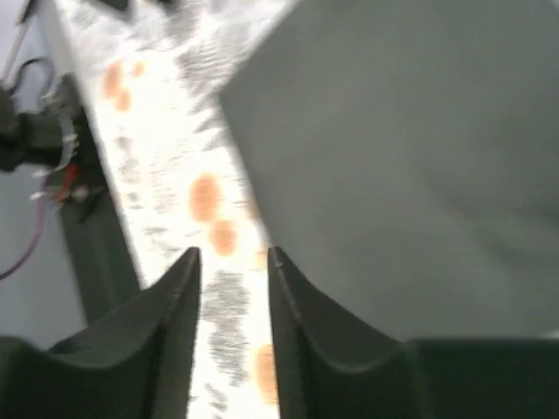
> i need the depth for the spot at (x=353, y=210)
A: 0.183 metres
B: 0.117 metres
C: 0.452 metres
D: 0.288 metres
D: 0.288 metres
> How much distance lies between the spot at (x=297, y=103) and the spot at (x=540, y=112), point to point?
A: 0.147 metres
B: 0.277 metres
A: 0.147 metres
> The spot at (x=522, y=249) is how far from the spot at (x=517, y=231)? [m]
0.008 metres
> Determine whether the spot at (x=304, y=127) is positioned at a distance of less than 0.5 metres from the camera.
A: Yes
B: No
A: Yes
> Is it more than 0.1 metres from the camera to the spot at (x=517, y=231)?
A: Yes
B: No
A: Yes
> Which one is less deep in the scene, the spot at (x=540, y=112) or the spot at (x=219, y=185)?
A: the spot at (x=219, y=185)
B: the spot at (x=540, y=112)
B: the spot at (x=540, y=112)
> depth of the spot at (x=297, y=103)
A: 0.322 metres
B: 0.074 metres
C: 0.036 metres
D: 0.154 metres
A: 0.322 metres
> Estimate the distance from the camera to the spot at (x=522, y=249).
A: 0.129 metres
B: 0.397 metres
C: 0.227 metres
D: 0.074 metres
C: 0.227 metres
